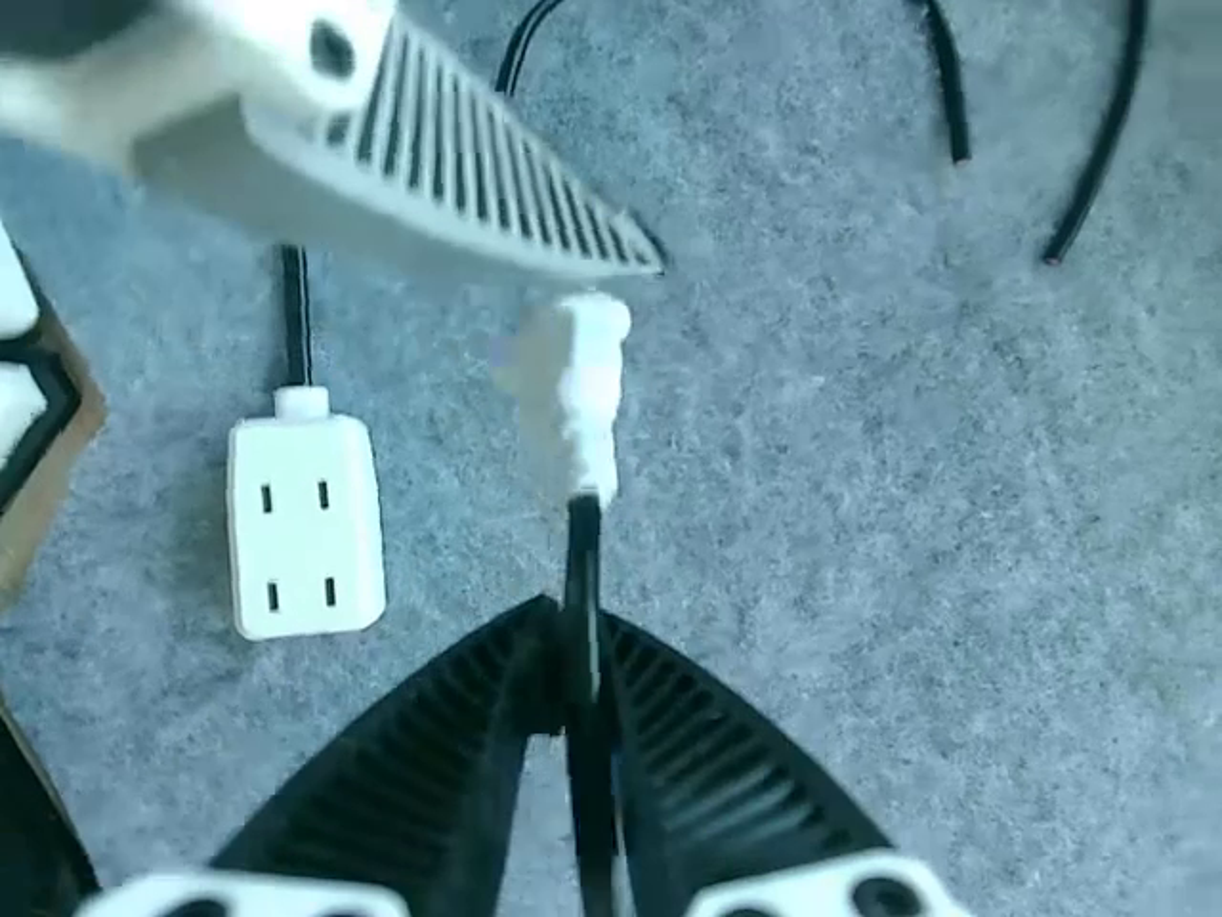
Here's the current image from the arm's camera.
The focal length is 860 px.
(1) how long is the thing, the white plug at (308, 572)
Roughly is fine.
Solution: 55 mm.
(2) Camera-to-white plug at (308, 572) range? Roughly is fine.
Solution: 186 mm.
